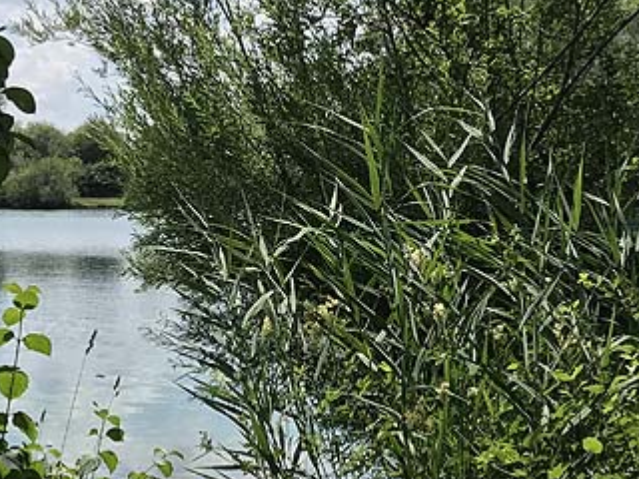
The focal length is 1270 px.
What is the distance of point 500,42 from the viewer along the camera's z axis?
30.5 ft

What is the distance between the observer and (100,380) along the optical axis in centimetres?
1213

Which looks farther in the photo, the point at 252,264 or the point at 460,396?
the point at 252,264

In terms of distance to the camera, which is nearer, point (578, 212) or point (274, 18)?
point (578, 212)

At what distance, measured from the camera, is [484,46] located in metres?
9.16

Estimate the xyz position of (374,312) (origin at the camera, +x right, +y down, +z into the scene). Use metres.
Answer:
(0.20, 0.26, 4.62)

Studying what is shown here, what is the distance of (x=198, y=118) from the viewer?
9542 millimetres

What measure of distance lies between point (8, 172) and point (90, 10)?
9803 mm

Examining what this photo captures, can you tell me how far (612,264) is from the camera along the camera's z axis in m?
4.28

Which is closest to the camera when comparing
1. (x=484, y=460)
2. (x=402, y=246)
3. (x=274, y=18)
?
(x=484, y=460)

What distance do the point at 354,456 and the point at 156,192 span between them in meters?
5.82

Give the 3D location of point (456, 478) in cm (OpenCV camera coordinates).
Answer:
(42, 72, 385)

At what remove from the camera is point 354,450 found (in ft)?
13.9

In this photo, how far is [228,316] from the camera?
15.0 feet

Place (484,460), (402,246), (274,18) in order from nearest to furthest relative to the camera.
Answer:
(484,460) < (402,246) < (274,18)

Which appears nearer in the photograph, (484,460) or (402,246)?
(484,460)

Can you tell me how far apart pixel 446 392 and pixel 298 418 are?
0.65 metres

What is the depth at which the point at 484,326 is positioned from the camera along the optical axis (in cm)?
432

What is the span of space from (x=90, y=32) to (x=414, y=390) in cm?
765

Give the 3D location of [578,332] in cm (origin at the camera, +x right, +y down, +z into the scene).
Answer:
(81, 29, 393)

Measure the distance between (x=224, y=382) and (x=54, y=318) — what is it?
1233 cm

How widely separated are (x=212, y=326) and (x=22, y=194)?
3980cm

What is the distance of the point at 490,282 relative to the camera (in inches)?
177
